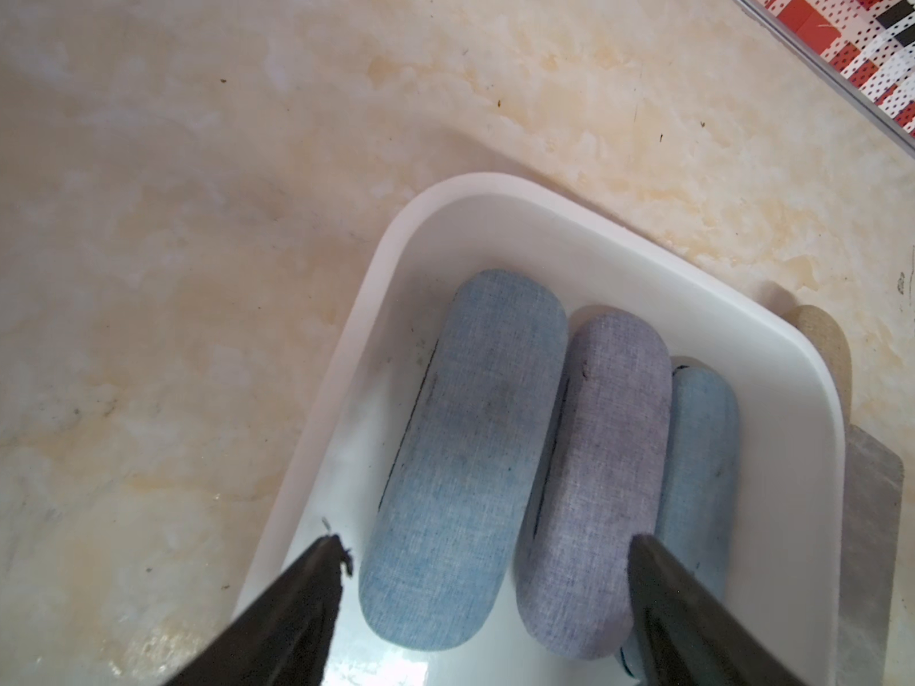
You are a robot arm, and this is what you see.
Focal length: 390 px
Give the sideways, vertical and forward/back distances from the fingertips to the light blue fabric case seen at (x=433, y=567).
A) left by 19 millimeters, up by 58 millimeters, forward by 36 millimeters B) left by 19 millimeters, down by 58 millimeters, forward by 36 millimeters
B)
